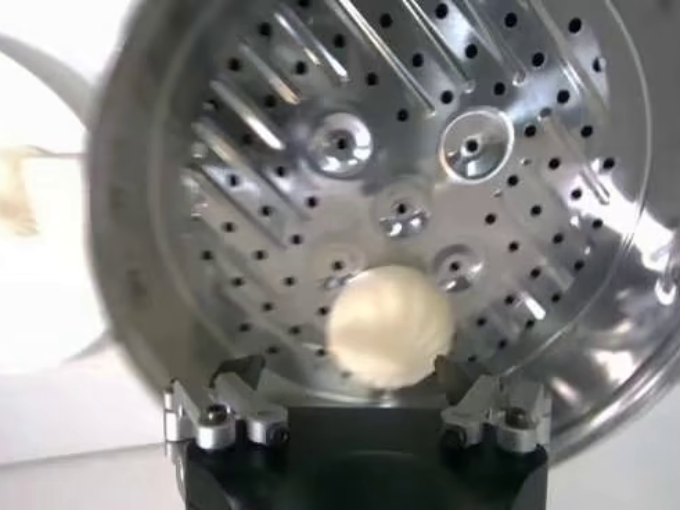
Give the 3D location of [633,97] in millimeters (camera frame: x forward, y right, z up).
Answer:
(245, 155, 83)

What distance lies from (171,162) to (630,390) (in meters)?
0.271

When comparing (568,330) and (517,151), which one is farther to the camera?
(568,330)

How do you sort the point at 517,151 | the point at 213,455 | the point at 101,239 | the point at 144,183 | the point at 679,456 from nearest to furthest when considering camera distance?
the point at 213,455
the point at 101,239
the point at 144,183
the point at 517,151
the point at 679,456

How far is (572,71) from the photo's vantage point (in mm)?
241

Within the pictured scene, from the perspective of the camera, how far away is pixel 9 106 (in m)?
0.358

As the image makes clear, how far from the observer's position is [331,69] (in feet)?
0.775

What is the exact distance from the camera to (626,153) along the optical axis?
25.8 centimetres

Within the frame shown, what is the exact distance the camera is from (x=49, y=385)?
47.6 centimetres

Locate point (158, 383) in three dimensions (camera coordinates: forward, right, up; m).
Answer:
(0.230, -0.092, -0.065)

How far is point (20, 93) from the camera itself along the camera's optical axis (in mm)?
349

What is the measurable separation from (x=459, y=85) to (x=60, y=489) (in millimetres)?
615

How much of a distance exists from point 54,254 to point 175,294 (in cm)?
6.8

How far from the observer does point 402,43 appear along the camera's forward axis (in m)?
0.232

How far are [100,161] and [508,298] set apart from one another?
241 millimetres

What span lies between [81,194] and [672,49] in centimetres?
27.8

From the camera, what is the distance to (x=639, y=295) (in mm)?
261

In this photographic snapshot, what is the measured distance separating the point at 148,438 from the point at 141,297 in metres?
0.354

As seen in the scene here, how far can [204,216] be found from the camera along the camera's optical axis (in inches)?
10.46

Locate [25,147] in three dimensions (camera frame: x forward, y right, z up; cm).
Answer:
(37.5, -26.3, 8.9)

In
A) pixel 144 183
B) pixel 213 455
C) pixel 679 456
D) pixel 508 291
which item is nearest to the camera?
pixel 213 455

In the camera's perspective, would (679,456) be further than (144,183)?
Yes

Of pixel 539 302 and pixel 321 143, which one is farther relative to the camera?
pixel 539 302
